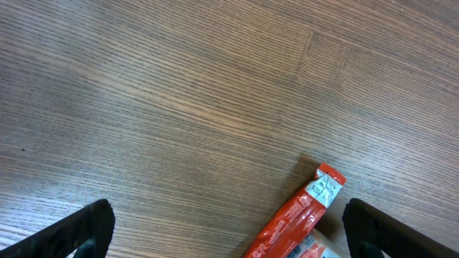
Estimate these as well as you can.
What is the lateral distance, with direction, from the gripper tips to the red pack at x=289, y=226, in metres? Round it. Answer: right 0.05
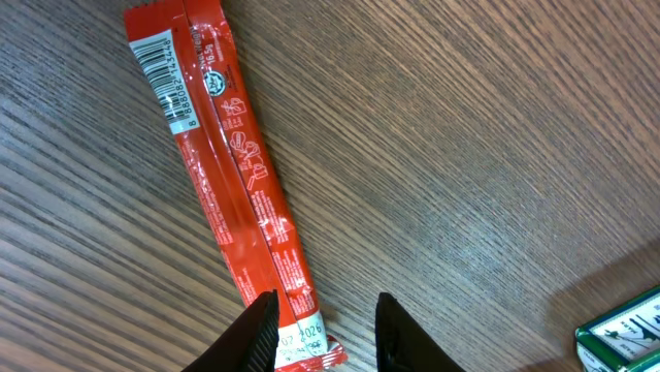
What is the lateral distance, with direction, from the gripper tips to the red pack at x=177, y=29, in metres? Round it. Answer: left 0.05
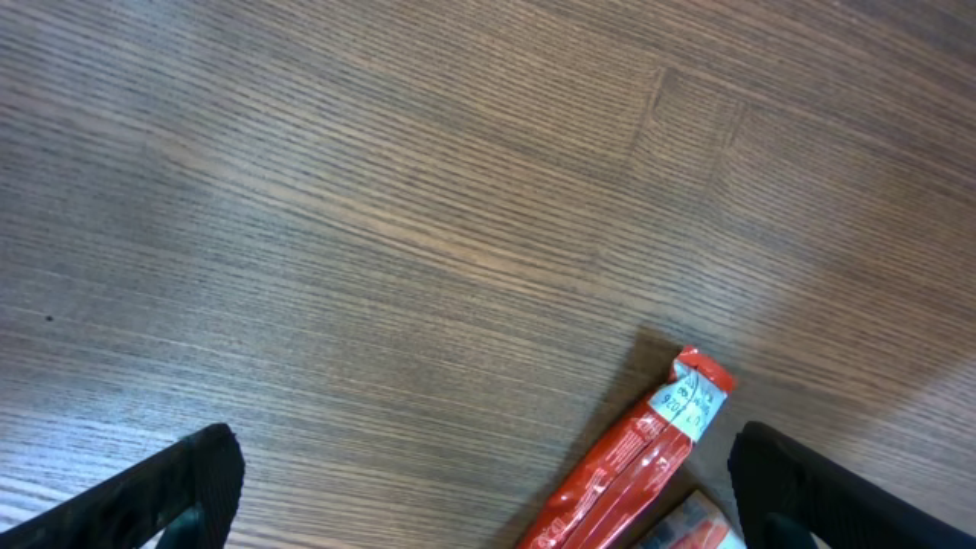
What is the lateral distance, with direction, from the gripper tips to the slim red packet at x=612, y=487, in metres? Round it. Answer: right 0.05
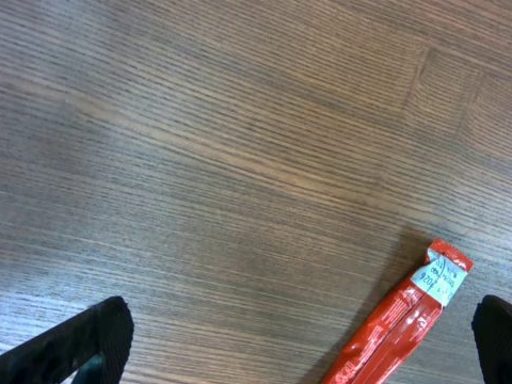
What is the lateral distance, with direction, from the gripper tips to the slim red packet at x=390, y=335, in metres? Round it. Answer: right 0.05
